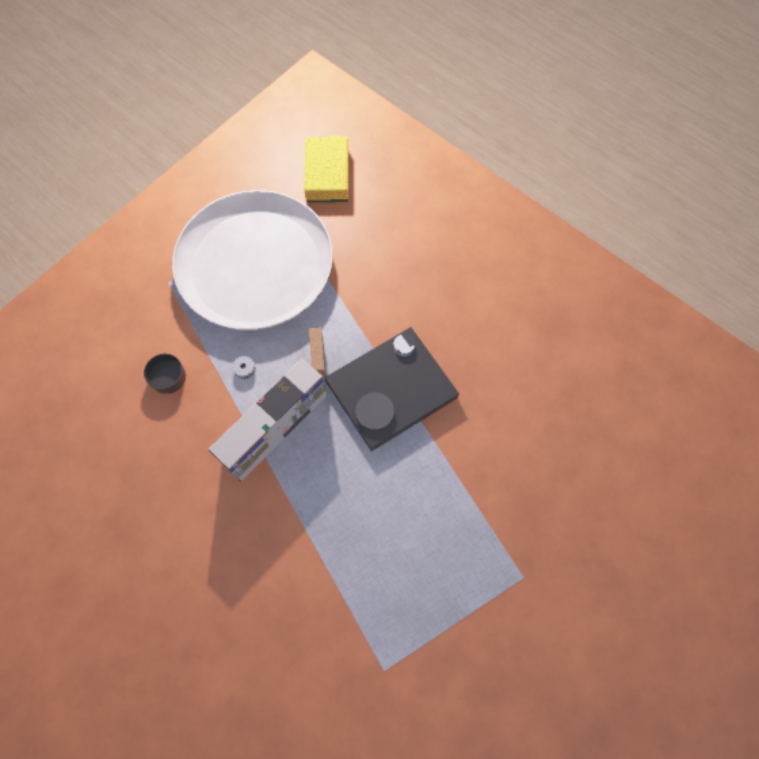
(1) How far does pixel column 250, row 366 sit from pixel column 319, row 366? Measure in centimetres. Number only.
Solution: 10.0
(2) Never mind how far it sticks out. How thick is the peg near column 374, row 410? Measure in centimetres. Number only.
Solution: 5.1
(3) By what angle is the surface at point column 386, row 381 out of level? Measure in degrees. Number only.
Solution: 0
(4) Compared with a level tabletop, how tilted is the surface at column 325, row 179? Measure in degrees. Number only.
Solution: 0
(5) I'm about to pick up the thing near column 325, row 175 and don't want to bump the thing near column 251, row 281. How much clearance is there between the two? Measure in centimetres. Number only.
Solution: 2.0
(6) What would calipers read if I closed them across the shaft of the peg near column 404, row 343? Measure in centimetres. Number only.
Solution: 2.8
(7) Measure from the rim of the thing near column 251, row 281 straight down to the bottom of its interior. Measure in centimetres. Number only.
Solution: 2.4
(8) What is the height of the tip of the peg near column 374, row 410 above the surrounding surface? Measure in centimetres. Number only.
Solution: 0.8
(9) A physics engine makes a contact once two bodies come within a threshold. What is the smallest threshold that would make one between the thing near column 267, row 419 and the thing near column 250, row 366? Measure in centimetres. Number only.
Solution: 6.0
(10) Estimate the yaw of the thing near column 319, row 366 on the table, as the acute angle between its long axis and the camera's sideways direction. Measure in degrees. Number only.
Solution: 84
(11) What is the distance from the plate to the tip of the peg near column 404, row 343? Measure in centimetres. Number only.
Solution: 0.9
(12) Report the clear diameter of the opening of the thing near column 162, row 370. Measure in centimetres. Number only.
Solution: 5.0
